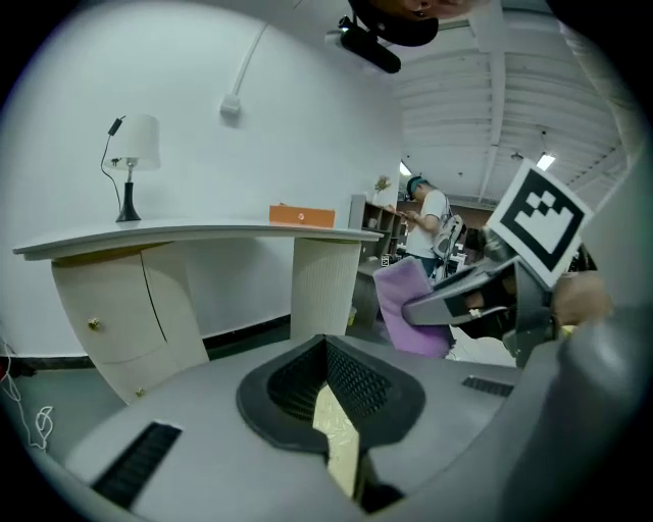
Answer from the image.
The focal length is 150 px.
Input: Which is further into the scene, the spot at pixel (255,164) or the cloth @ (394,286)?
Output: the spot at pixel (255,164)
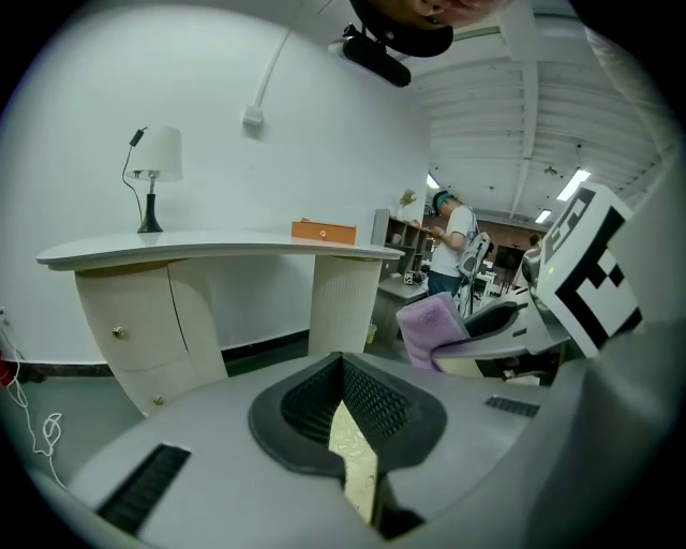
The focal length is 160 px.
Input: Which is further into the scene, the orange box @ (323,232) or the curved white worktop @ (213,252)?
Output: the orange box
